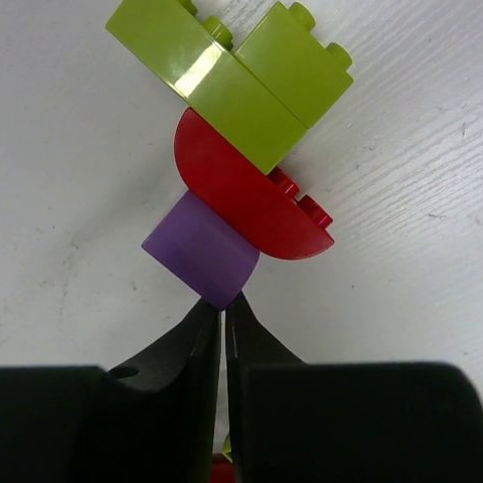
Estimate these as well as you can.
- If the gripper were to line up with the green brick @ 307,75, would it shift left or right?
1. left
2. right
- 2
- If the hand keeps moving straight where it points, how far until the fingertips are level with the green brick @ 307,75?
- 3.1 cm.
